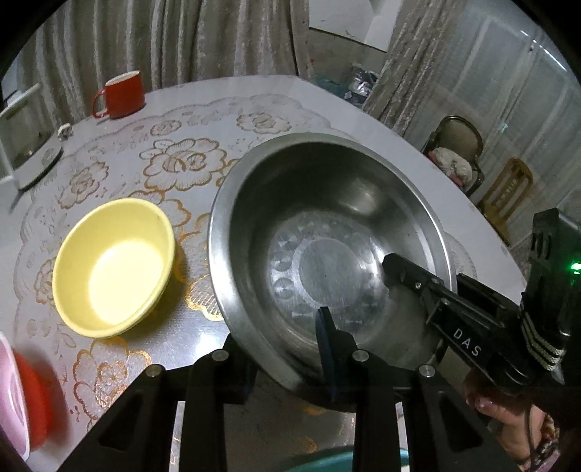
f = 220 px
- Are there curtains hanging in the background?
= Yes, there are.
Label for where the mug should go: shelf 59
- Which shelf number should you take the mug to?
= The mug should go to shelf 59.
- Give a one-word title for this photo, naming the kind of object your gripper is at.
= Bowl
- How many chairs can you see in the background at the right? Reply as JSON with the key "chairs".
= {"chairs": 2}
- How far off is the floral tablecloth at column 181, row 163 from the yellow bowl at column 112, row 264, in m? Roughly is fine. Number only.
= 0.15
